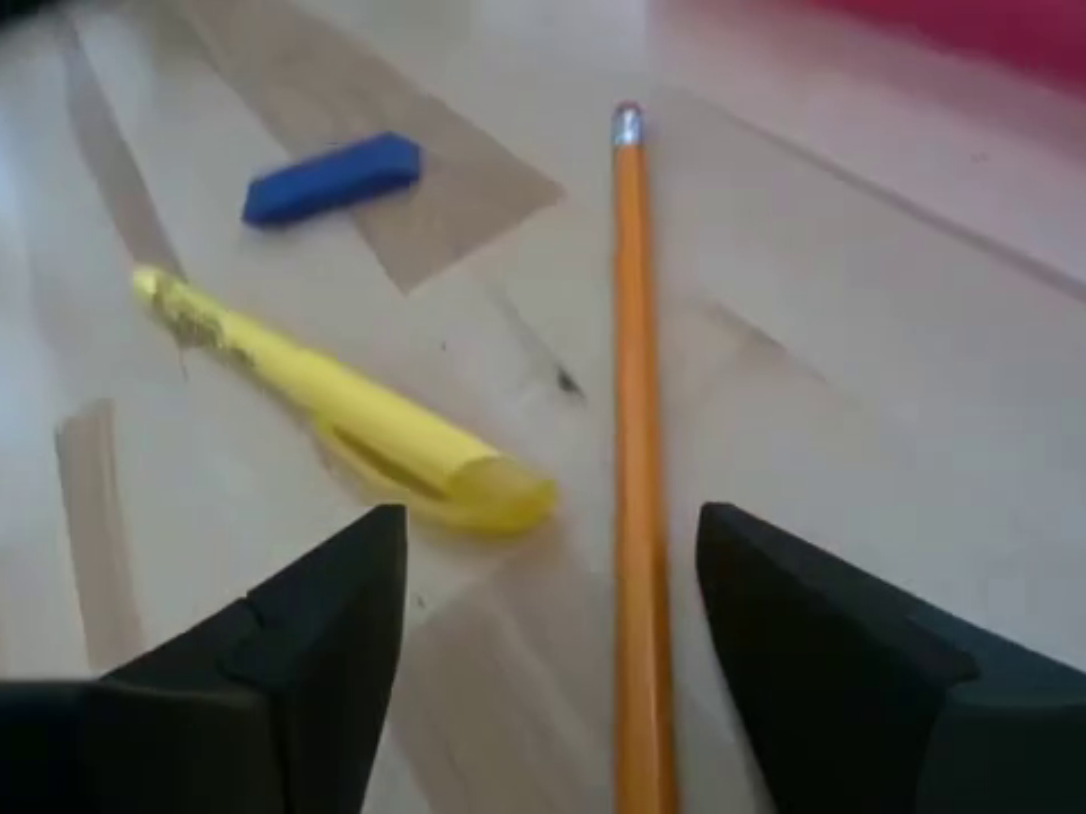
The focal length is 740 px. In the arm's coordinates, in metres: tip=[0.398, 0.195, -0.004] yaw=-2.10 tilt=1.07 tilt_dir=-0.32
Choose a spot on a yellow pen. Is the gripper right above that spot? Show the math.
Yellow pen: pixel (415, 455)
Going straight down, the gripper lands at: (576, 565)
Offset right in the image ≈ -0.025 m
Offset up in the image ≈ 0.021 m
Image right, in the arm's axes = (cos(yaw), sin(yaw)) = (cos(-2.10), sin(-2.10)) = (-0.505, -0.863)
Image up, in the arm's axes = (-sin(yaw), cos(yaw)) = (0.863, -0.505)
Move = offset right × image right + offset up × image up = -0.025 × (-0.505, -0.863) + 0.021 × (0.863, -0.505) = (0.031, 0.011) m
Target = tip + move = (0.398, 0.195) + (0.031, 0.011) = (0.429, 0.206) m
Length of the move = √(0.031² + 0.011²) = 0.033 m
Lined up (within 0.02 m)? 0.033 ≥ 0.02, so no
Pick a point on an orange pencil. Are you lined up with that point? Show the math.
Orange pencil: pixel (645, 702)
Going straight down, the gripper lands at: (576, 565)
Offset right in the image ≈ 0.009 m
Offset up in the image ≈ -0.023 m
Image right, in the arm's axes = (cos(yaw), sin(yaw)) = (cos(-2.10), sin(-2.10)) = (-0.505, -0.863)
Image up, in the arm's axes = (-sin(yaw), cos(yaw)) = (0.863, -0.505)
Move = offset right × image right + offset up × image up = 0.009 × (-0.505, -0.863) + (-0.023) × (0.863, -0.505) = (-0.024, 0.004) m
Target = tip + move = (0.398, 0.195) + (-0.024, 0.004) = (0.374, 0.199) m
Length of the move = √((-0.024)² + 0.004²) = 0.024 m
Lined up (within 0.02 m)? 0.024 ≥ 0.02, so no
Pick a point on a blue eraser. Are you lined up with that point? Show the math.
Blue eraser: pixel (363, 170)
Going straight down, the gripper lands at: (576, 565)
Offset right in the image ≈ -0.047 m
Offset up in the image ≈ 0.117 m
Image right, in the arm's axes = (cos(yaw), sin(yaw)) = (cos(-2.10), sin(-2.10)) = (-0.505, -0.863)
Image up, in the arm's axes = (-sin(yaw), cos(yaw)) = (0.863, -0.505)
Move = offset right × image right + offset up × image up = -0.047 × (-0.505, -0.863) + 0.117 × (0.863, -0.505) = (0.125, -0.019) m
Target = tip + move = (0.398, 0.195) + (0.125, -0.019) = (0.523, 0.176) m
Length of the move = √(0.125² + (-0.019)²) = 0.126 m
Lined up (within 0.02 m)? 0.126 ≥ 0.02, so no
